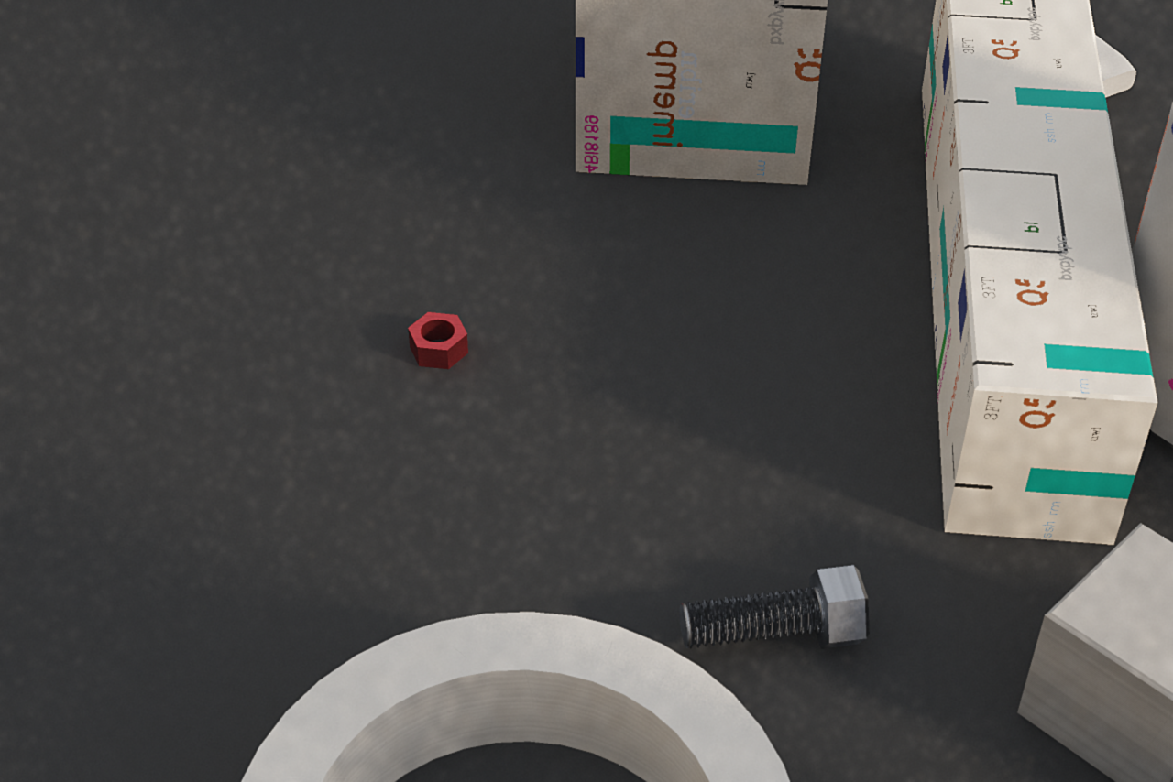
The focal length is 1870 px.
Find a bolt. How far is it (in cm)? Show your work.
Pixel: (785, 613)
Opposite edges: (681, 626), (867, 603)
Apparent size = √((867 − 681)² + (626 − 603)²) = 187 px
Real size ≈ 3.9 cm
Distance = focal length × real size ÷ apparent size = 1870 × 3.9 ÷ 187 = 39.0 cm
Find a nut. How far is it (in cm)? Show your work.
Pixel: (438, 331)
Opposite edges: (410, 340), (466, 340)
Apparent size = 466 − 410 = 56 px
Real size ≈ 1.4 cm
Distance = focal length × real size ÷ apparent size = 1870 × 1.4 ÷ 56 = 46.8 cm
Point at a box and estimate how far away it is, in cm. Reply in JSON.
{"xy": [1030, 276], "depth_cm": 41.4}
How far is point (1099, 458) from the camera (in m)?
0.400
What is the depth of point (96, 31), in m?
0.564
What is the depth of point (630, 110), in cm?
49.8
